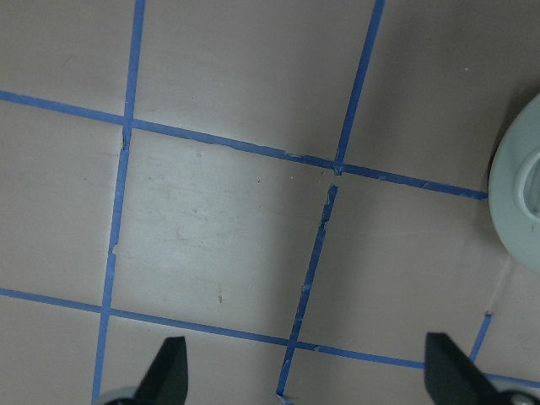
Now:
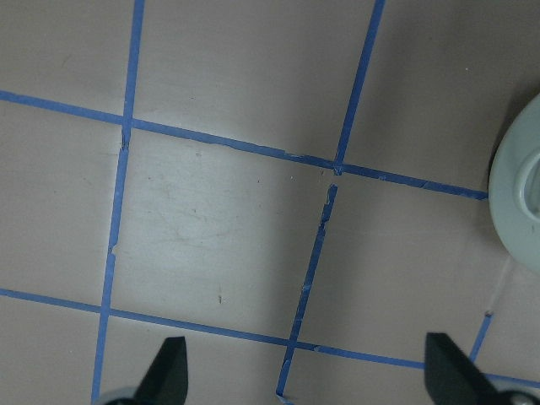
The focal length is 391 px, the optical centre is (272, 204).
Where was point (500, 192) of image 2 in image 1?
[500, 192]
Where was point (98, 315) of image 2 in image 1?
[98, 315]
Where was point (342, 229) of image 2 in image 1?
[343, 229]
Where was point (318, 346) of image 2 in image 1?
[318, 346]
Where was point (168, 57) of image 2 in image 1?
[168, 58]
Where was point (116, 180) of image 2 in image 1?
[116, 181]
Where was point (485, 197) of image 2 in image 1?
[485, 197]
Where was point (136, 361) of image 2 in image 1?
[136, 361]
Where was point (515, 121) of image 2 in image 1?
[514, 122]
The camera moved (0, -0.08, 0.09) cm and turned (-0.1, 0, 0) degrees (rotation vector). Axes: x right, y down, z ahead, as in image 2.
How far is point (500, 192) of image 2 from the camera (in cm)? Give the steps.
In image 1: (500, 192)
Lens distortion: small
Corrected for the turn = (500, 192) rotated by (0.1, 0, 0) degrees = (500, 191)
Disparity in y = 191 - 192 = -1 px, too small to triangulate
Estimated depth ≈ 40.3 cm
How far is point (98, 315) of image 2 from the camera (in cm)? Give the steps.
In image 1: (98, 315)
Lens distortion: small
Corrected for the turn = (98, 315) rotated by (0.1, 0, 0) degrees = (98, 314)
Disparity in y = 314 - 315 = -1 px, too small to triangulate
Estimated depth ≈ 48.8 cm
